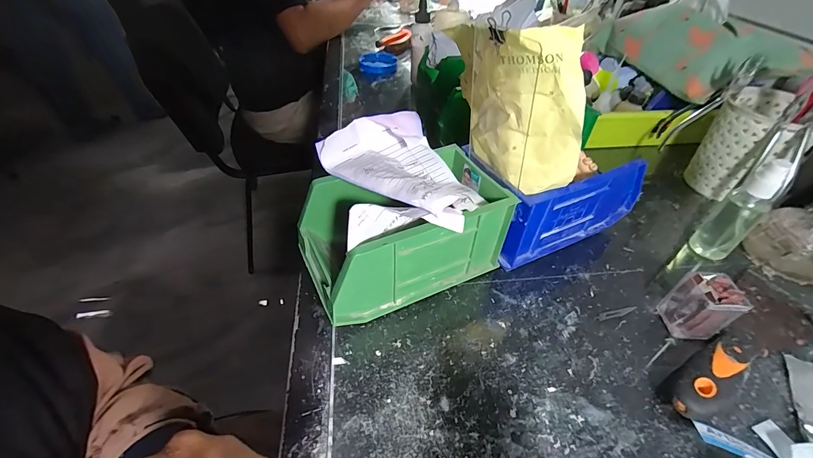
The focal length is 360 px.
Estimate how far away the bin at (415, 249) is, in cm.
32.7
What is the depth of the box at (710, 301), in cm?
29.9
